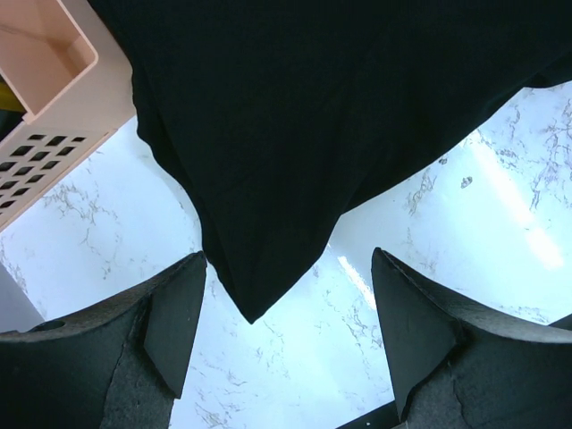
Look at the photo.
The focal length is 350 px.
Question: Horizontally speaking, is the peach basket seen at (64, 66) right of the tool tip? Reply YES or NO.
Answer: NO.

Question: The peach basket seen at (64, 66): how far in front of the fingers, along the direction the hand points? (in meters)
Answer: ~0.198 m.

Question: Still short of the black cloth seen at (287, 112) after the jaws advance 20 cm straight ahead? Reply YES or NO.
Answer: NO.

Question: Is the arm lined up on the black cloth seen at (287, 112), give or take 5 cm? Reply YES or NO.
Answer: YES.

